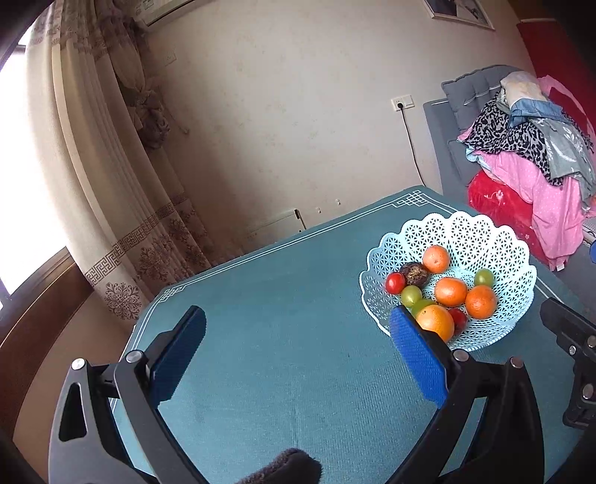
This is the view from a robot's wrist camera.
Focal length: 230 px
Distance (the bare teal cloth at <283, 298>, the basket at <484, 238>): 32.7cm
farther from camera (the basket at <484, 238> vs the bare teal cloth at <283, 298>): the bare teal cloth
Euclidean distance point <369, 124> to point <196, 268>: 135.7cm
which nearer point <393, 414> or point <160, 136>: point <393, 414>
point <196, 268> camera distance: 111.4cm
